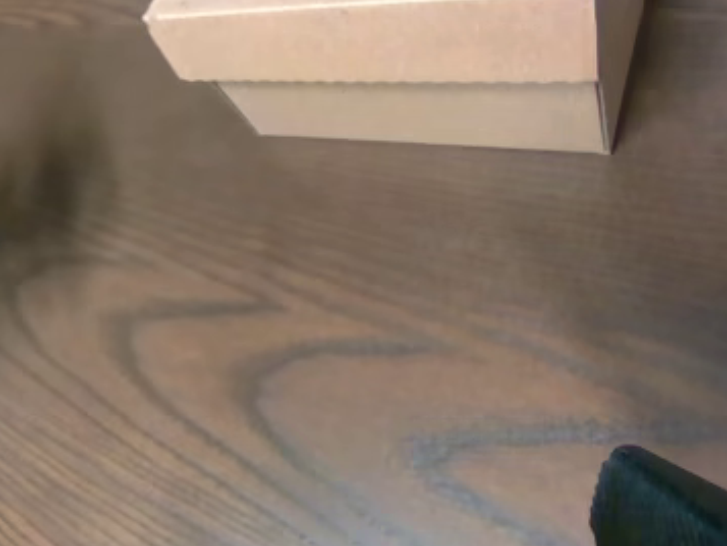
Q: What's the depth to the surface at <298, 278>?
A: 34 centimeters
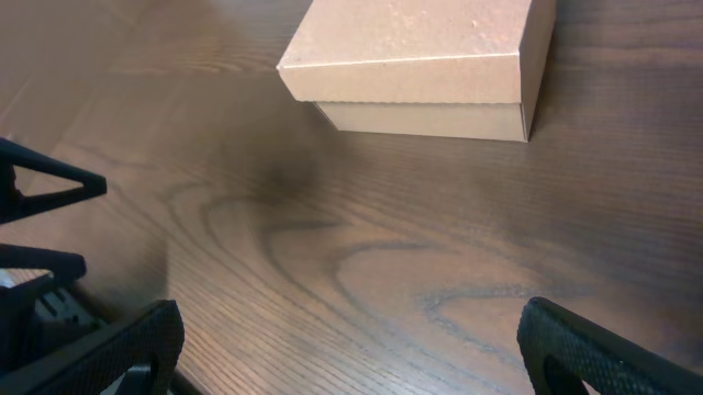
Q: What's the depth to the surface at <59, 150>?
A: 75 centimeters
